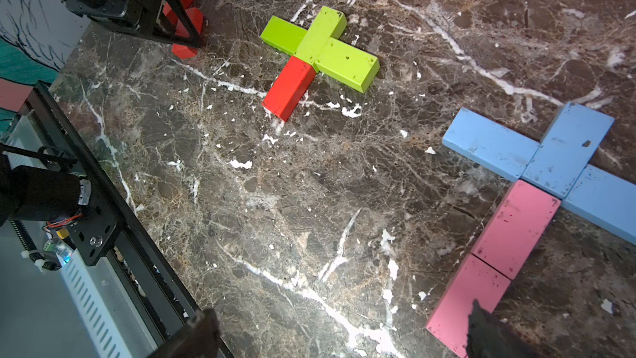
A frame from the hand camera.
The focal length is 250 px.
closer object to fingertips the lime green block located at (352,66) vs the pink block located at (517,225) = The pink block
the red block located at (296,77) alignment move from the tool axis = Left: 5 cm / up: 6 cm
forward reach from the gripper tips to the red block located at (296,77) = 22 cm
